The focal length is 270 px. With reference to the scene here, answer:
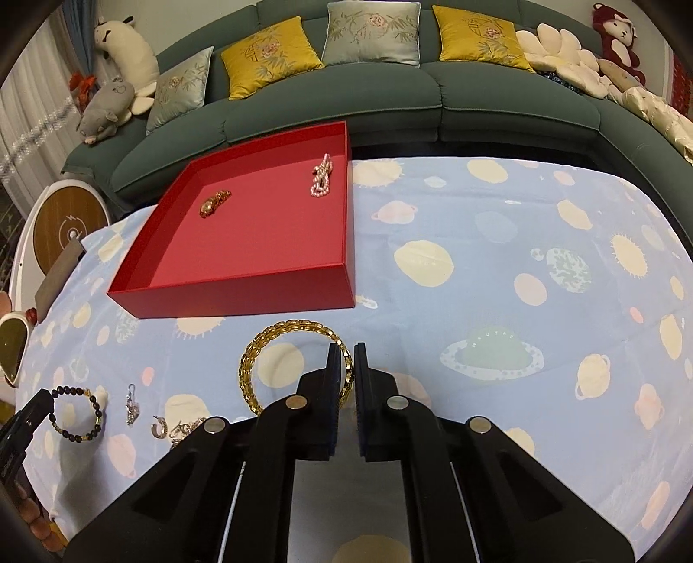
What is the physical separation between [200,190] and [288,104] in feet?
1.730

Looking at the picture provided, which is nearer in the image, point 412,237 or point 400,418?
point 400,418

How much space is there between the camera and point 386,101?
64.3 cm

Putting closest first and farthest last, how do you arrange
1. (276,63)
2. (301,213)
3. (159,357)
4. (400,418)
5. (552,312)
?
(400,418) → (552,312) → (159,357) → (301,213) → (276,63)

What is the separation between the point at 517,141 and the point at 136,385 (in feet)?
3.640

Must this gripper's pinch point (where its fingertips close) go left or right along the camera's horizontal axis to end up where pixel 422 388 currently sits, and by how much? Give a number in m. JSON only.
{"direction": "right", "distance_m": 0.045}

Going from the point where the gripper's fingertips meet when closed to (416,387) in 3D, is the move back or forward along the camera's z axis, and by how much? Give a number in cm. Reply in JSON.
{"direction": "forward", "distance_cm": 2.0}

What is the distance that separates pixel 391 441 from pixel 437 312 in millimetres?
126

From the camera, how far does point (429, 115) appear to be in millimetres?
670

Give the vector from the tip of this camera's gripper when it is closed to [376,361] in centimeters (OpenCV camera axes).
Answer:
(1.8, 1.5, 3.6)

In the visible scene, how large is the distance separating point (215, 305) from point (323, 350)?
9.2cm

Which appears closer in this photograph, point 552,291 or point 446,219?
point 552,291

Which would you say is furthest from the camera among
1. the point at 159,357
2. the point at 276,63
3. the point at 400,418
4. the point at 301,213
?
the point at 276,63

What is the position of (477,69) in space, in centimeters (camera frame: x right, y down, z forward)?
(46.6, -75.4, 63.6)

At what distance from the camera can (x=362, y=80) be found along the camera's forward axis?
666mm

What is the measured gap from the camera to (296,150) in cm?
32.3

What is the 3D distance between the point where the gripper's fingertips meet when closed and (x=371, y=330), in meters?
0.052

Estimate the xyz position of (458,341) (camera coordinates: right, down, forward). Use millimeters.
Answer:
(73, 40, 162)

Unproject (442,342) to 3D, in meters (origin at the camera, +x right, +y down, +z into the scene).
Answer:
(0.063, 0.040, 0.164)

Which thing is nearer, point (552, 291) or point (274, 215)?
point (552, 291)

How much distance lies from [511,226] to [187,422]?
321 millimetres

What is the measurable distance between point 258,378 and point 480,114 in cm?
86.6

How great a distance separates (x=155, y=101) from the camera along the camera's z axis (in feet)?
2.894

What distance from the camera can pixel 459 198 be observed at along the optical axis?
0.796 feet

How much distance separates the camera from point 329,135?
1.002 feet

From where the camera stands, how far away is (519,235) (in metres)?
0.204

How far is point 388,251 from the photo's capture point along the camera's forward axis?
0.216 metres
